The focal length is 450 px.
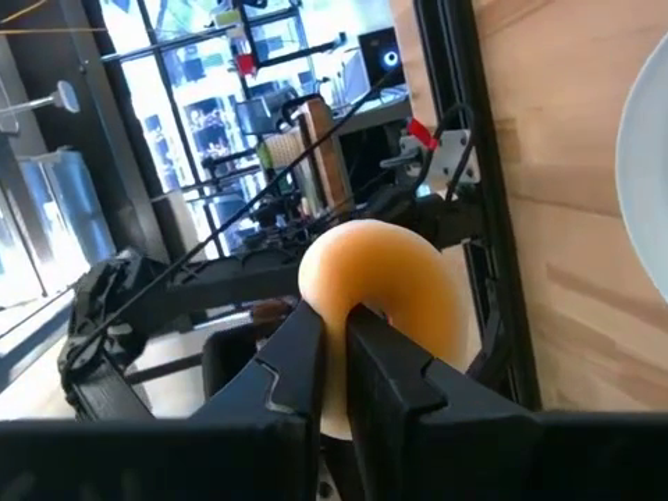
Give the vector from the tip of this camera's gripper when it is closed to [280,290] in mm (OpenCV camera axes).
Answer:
(-54, 20, 329)

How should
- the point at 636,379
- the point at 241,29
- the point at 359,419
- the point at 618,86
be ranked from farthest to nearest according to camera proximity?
1. the point at 241,29
2. the point at 636,379
3. the point at 618,86
4. the point at 359,419

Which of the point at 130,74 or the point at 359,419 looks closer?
the point at 359,419

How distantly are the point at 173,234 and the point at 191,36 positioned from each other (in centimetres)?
170.6

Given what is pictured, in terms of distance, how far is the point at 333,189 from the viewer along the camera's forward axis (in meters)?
1.414

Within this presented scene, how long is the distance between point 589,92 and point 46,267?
3.982m

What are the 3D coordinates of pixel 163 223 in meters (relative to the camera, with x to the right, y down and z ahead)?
(-1.560, -0.248, 4.033)

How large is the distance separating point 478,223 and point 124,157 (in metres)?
4.051

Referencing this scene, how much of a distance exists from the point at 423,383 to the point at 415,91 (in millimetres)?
538

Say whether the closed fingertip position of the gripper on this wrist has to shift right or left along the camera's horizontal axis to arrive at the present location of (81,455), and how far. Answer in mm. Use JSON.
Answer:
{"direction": "left", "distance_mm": 21}

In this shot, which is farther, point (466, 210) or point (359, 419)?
point (466, 210)

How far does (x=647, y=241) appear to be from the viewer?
26.9 cm

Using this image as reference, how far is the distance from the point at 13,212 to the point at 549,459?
403.8 cm

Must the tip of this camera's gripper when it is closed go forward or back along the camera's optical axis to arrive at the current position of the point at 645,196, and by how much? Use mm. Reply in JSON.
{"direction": "forward", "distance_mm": 153}

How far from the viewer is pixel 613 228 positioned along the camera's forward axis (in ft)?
1.045

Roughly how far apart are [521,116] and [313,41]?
371.0 centimetres

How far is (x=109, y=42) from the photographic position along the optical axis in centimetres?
364.6

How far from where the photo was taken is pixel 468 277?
0.525 metres

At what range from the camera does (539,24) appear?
0.326 m

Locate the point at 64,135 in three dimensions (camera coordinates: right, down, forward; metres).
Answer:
(-2.372, -1.013, 3.795)

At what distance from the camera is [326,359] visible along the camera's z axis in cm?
9.3

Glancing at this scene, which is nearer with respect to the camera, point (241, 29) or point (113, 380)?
point (113, 380)

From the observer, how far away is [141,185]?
3.946 metres

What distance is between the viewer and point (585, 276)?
0.362 meters

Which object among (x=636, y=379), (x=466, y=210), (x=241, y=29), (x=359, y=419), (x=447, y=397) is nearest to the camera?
(x=447, y=397)

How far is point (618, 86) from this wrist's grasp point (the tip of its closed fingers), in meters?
0.264

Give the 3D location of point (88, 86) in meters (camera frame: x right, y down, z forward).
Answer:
(-2.103, -1.402, 3.703)
